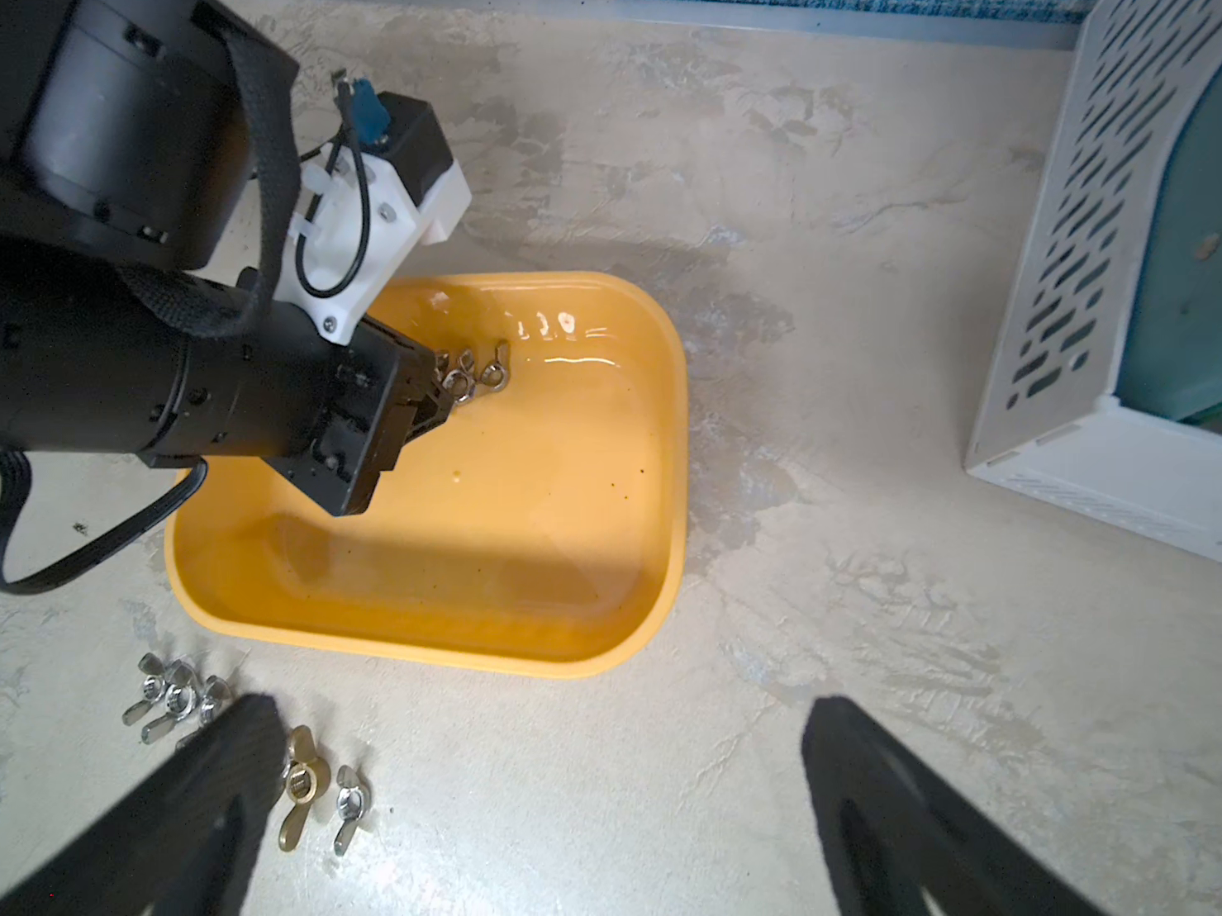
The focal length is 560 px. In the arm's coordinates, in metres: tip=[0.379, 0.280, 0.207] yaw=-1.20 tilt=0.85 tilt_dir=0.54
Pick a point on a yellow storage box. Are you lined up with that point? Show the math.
Yellow storage box: pixel (444, 602)
Where the gripper would land, going straight down: (620, 679)
Error right in the picture ≈ -0.092 m
Error up in the picture ≈ 0.034 m
Picture right, in the arm's axes = (cos(yaw), sin(yaw)) = (cos(-1.20), sin(-1.20)) = (0.362, -0.932)
Picture up, in the arm's axes = (-sin(yaw), cos(yaw)) = (0.932, 0.362)
Move = error right × picture right + error up × picture up = -0.092 × (0.362, -0.932) + 0.034 × (0.932, 0.362) = (-0.002, 0.098) m
New position = tip + move = (0.379, 0.280) + (-0.002, 0.098) = (0.377, 0.378) m
Length of the move = √((-0.002)² + 0.098²) = 0.098 m
Lined up (within 0.02 m)? 0.098 ≥ 0.02, so no
